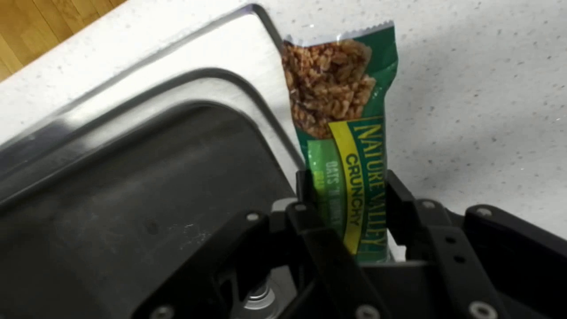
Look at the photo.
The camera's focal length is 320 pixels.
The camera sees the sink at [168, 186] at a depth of 0.421 m.
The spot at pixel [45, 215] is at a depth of 0.426 m.
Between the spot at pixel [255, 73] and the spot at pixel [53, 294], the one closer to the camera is the spot at pixel [255, 73].
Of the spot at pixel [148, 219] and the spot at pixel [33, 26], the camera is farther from the spot at pixel [33, 26].
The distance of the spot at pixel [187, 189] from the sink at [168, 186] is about 0.025 m.
